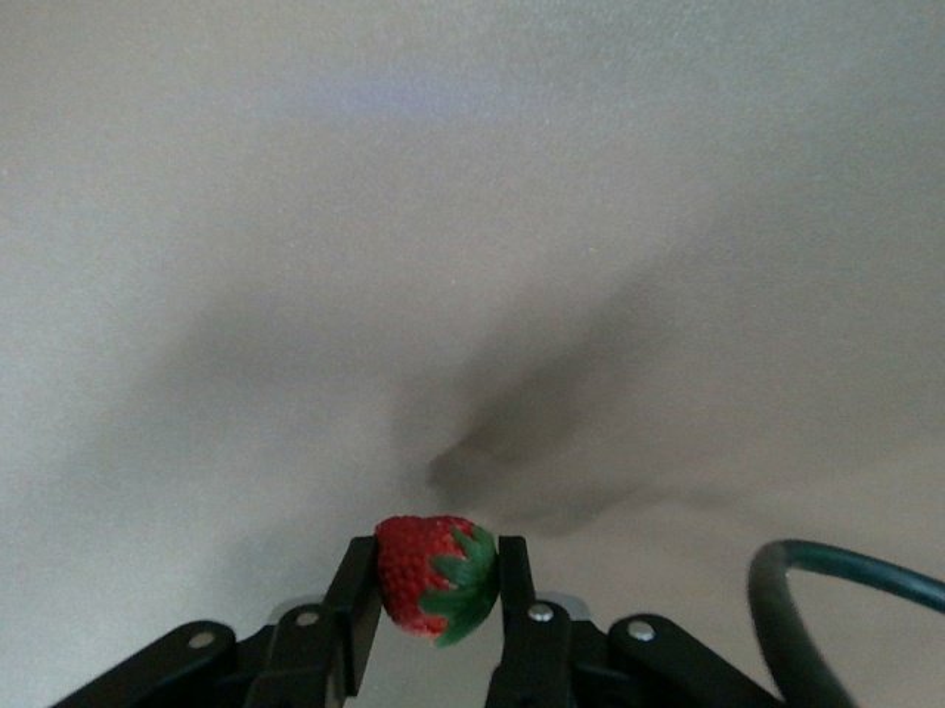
Estimate how far from the lens the strawberry is. (in cm) A rough figure will do. Leave out the unit.
Answer:
14
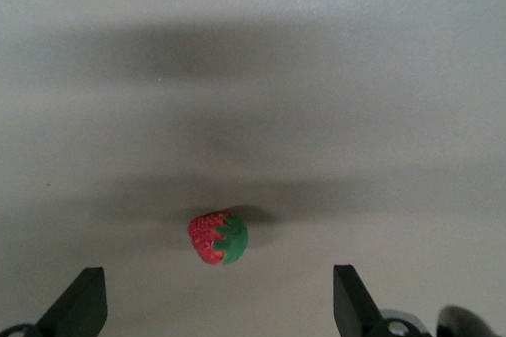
Estimate how far from the lens the strawberry is. (in cm) A rough figure will do. Leave out the unit.
Answer:
23
